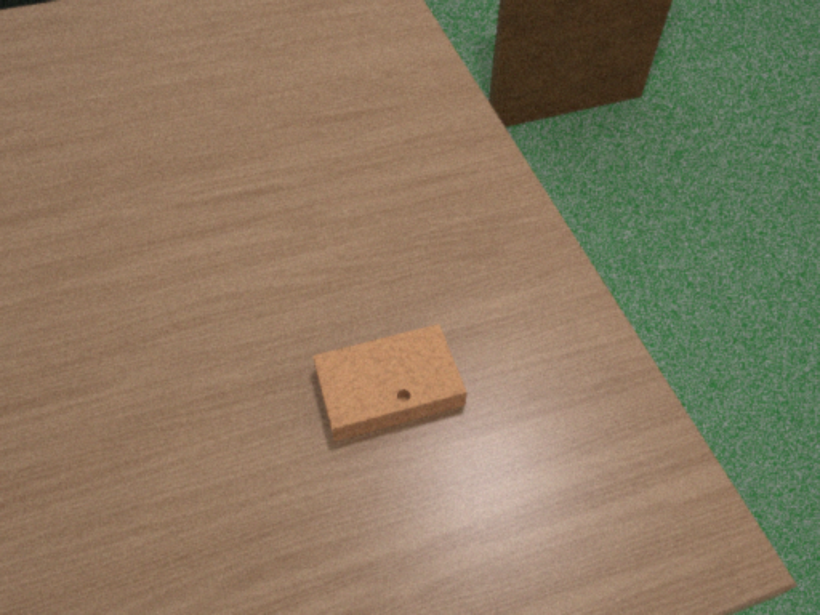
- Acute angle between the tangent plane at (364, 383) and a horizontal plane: 0 degrees
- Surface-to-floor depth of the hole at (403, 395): 0.8 cm
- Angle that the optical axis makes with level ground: 54 degrees
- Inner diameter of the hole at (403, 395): 1.0 cm
